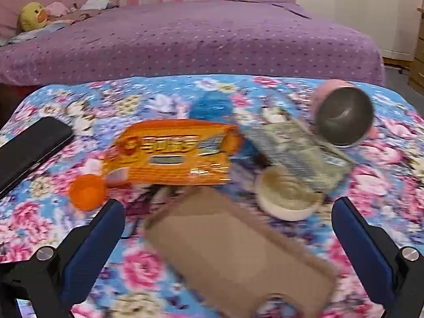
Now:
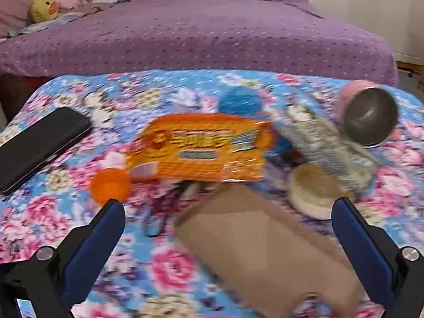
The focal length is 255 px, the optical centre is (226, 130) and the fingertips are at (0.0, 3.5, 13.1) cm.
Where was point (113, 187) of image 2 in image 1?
[91, 192]
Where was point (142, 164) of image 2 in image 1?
[116, 170]
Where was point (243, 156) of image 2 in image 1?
[209, 160]
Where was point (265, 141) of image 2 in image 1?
[232, 145]
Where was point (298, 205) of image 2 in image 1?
[266, 206]
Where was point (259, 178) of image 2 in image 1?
[225, 181]
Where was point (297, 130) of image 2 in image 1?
[264, 133]
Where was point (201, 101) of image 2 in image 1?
[178, 107]
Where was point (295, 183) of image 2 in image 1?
[264, 185]
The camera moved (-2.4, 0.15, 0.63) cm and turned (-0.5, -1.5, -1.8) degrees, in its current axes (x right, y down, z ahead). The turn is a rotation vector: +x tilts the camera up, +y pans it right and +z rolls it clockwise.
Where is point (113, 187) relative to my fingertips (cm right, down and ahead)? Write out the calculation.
Match in image 1: (91, 192)
Lens distortion: too large to triangulate
Depth by eye ≈ 21.3 cm
Right of the camera ≈ -10.4 cm
Down from the camera ≈ 5.2 cm
Offset = (right, down, depth) - fingertips = (-10.4, 5.2, 21.3) - (0.0, 3.5, 13.1) = (-10.4, 1.7, 8.2) cm
Would closing now pinch that exact spot? no
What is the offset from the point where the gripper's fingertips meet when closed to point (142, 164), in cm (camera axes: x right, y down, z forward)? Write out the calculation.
Match in image 1: (116, 170)
Lens distortion: too large to triangulate
Depth by eye ≈ 21.6 cm
Right of the camera ≈ -7.4 cm
Down from the camera ≈ 3.0 cm
Offset = (right, down, depth) - fingertips = (-7.4, 3.0, 21.6) - (0.0, 3.5, 13.1) = (-7.4, -0.5, 8.5) cm
Would closing now pinch that exact spot? no
